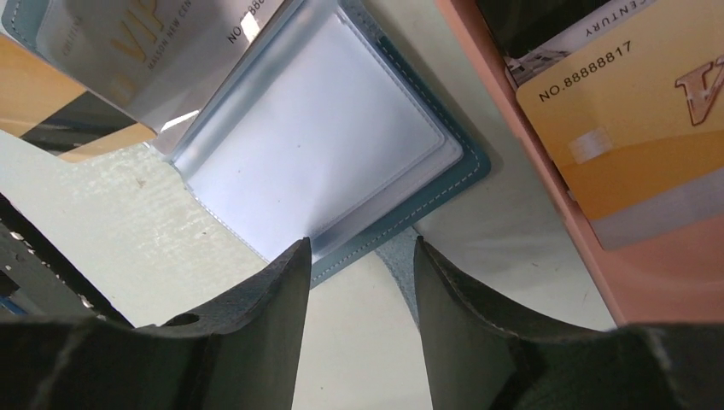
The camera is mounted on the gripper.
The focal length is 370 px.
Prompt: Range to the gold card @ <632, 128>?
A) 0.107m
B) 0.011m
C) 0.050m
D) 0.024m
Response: A

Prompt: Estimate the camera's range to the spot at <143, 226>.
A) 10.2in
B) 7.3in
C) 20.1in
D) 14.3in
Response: B

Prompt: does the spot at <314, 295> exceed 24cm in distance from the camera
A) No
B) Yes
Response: A

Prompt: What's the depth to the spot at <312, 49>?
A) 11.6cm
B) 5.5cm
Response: A

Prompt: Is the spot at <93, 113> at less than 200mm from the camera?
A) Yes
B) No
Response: A

